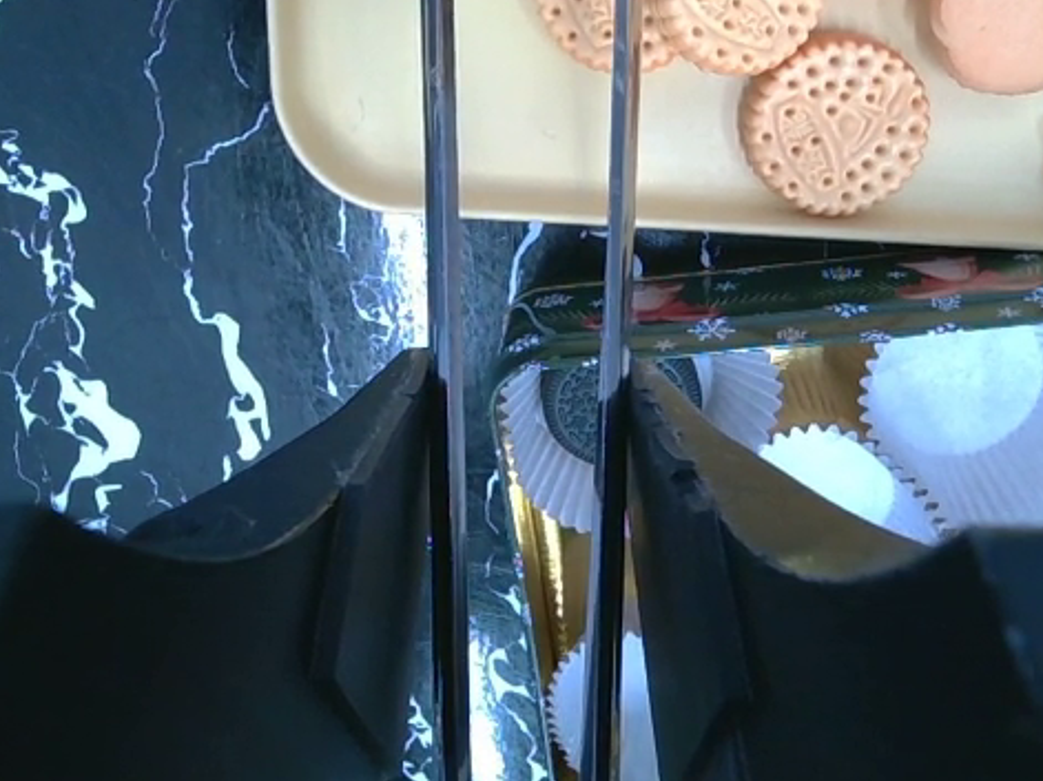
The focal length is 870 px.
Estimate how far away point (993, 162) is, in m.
0.24
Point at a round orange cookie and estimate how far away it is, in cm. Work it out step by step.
Location: (833, 125)
Edges: (762, 178), (913, 72)
Size in pixels = √((913 − 762)² + (178 − 72)²) = 184 px
Physical size ≈ 4.6 cm
Distance from the camera = focal length × physical size / size in pixels = 870 × 4.6 / 184 = 21.7 cm
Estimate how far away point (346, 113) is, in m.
0.24
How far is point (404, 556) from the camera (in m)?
0.11
